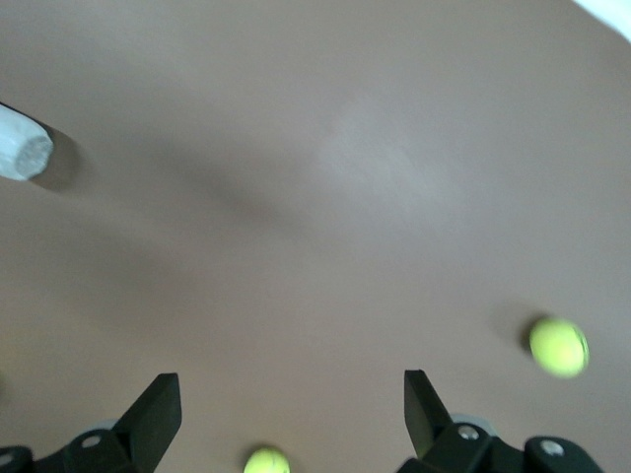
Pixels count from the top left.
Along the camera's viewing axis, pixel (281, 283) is 52.6 centimeters out.
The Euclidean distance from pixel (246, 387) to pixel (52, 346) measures 28.6 centimeters.
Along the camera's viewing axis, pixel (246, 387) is 56.2 centimeters out.
